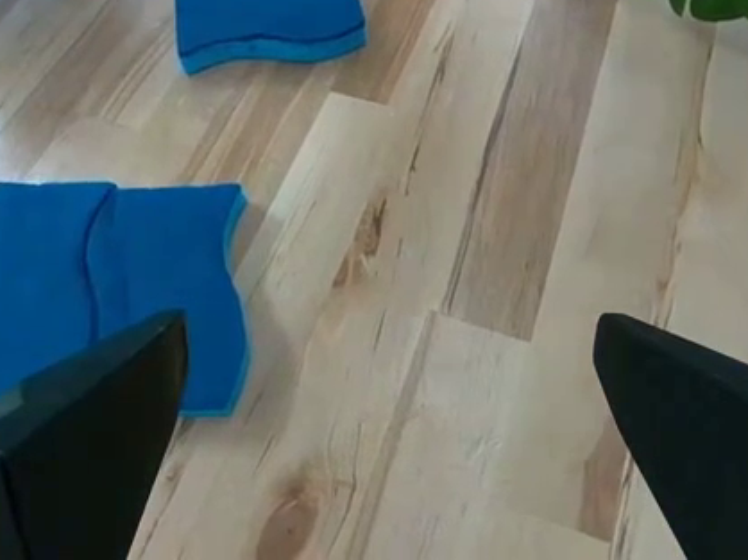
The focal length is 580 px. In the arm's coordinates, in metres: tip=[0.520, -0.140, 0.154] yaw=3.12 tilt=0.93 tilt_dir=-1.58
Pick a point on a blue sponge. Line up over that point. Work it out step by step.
Blue sponge: pixel (256, 13)
Going straight down, the gripper lands at: (384, 483)
Error right in the picture ≈ -0.064 m
Error up in the picture ≈ 0.242 m
Picture right, in the arm's axes = (cos(yaw), sin(yaw)) = (cos(3.12), sin(3.12)) = (-1.000, 0.022)
Picture up, in the arm's axes = (-sin(yaw), cos(yaw)) = (-0.022, -1.000)
Move = error right × picture right + error up × picture up = -0.064 × (-1.000, 0.022) + 0.242 × (-0.022, -1.000) = (0.059, -0.243) m
Goal = tip + move = (0.520, -0.140) + (0.059, -0.243) = (0.579, -0.383) m
Length of the move = √(0.059² + (-0.243)²) = 0.250 m
Already lined up (within 0.02 m)? 0.250 ≥ 0.02, so no
